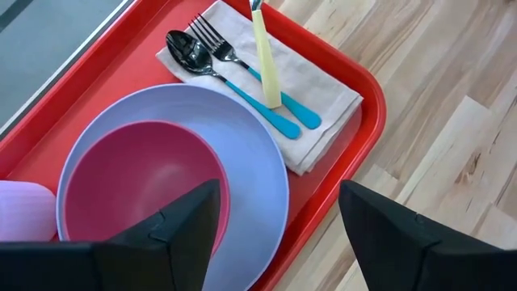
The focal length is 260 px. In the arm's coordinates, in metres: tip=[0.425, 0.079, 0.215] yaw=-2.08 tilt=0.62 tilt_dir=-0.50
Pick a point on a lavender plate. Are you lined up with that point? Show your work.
Lavender plate: pixel (254, 153)
Where the gripper would land, going straight down: (272, 211)
Gap right in the picture ≈ -0.019 m
Gap up in the picture ≈ 0.066 m
Picture right, in the arm's axes = (cos(yaw), sin(yaw)) = (cos(-2.08), sin(-2.08)) = (-0.487, -0.873)
Picture up, in the arm's axes = (-sin(yaw), cos(yaw)) = (0.873, -0.487)
Move = gap right × picture right + gap up × picture up = -0.019 × (-0.487, -0.873) + 0.066 × (0.873, -0.487) = (0.067, -0.016) m
Target = tip + move = (0.425, 0.079) + (0.067, -0.016) = (0.492, 0.063) m
Distance to move = √(0.067² + (-0.016)²) = 0.069 m
Lined up (within 0.02 m)? 0.069 ≥ 0.02, so no
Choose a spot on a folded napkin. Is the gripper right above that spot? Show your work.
Folded napkin: pixel (331, 97)
Where the gripper would land, going straight down: (272, 211)
Gap right in the picture ≈ 0.075 m
Gap up in the picture ≈ 0.135 m
Picture right, in the arm's axes = (cos(yaw), sin(yaw)) = (cos(-2.08), sin(-2.08)) = (-0.487, -0.873)
Picture up, in the arm's axes = (-sin(yaw), cos(yaw)) = (0.873, -0.487)
Move = gap right × picture right + gap up × picture up = 0.075 × (-0.487, -0.873) + 0.135 × (0.873, -0.487) = (0.081, -0.131) m
Target = tip + move = (0.425, 0.079) + (0.081, -0.131) = (0.506, -0.052) m
Distance to move = √(0.081² + (-0.131)²) = 0.154 m
Lined up (within 0.02 m)? 0.154 ≥ 0.02, so no
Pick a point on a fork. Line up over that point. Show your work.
Fork: pixel (212, 36)
Where the gripper would land, going straight down: (272, 211)
Gap right in the picture ≈ -0.075 m
Gap up in the picture ≈ 0.218 m
Picture right, in the arm's axes = (cos(yaw), sin(yaw)) = (cos(-2.08), sin(-2.08)) = (-0.487, -0.873)
Picture up, in the arm's axes = (-sin(yaw), cos(yaw)) = (0.873, -0.487)
Move = gap right × picture right + gap up × picture up = -0.075 × (-0.487, -0.873) + 0.218 × (0.873, -0.487) = (0.227, -0.041) m
Target = tip + move = (0.425, 0.079) + (0.227, -0.041) = (0.652, 0.038) m
Distance to move = √(0.227² + (-0.041)²) = 0.231 m
Already lined up (within 0.02 m)? 0.231 ≥ 0.02, so no
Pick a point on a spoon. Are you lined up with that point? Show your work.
Spoon: pixel (187, 50)
Where the gripper would land, going straight down: (272, 211)
Gap right in the picture ≈ -0.100 m
Gap up in the picture ≈ 0.190 m
Picture right, in the arm's axes = (cos(yaw), sin(yaw)) = (cos(-2.08), sin(-2.08)) = (-0.487, -0.873)
Picture up, in the arm's axes = (-sin(yaw), cos(yaw)) = (0.873, -0.487)
Move = gap right × picture right + gap up × picture up = -0.100 × (-0.487, -0.873) + 0.190 × (0.873, -0.487) = (0.215, -0.005) m
Target = tip + move = (0.425, 0.079) + (0.215, -0.005) = (0.640, 0.074) m
Distance to move = √(0.215² + (-0.005)²) = 0.215 m
Lined up (within 0.02 m)? 0.215 ≥ 0.02, so no
